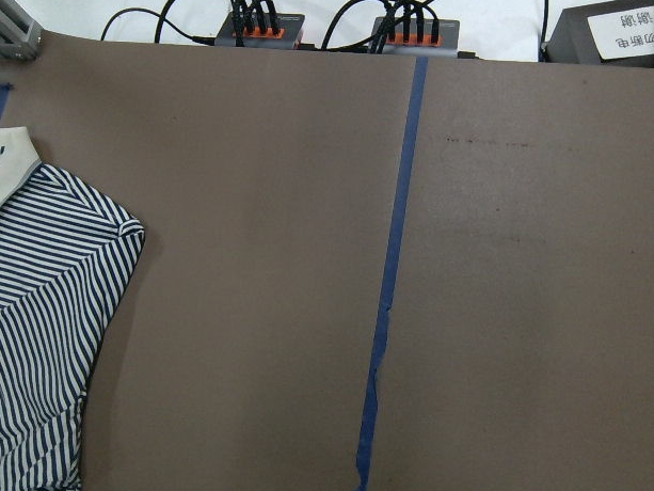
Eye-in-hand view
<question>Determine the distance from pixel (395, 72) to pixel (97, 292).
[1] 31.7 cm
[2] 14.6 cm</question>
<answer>1</answer>
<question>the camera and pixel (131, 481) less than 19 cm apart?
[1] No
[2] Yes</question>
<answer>1</answer>
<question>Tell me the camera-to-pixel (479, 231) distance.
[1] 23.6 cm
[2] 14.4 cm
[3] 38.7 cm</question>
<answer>3</answer>
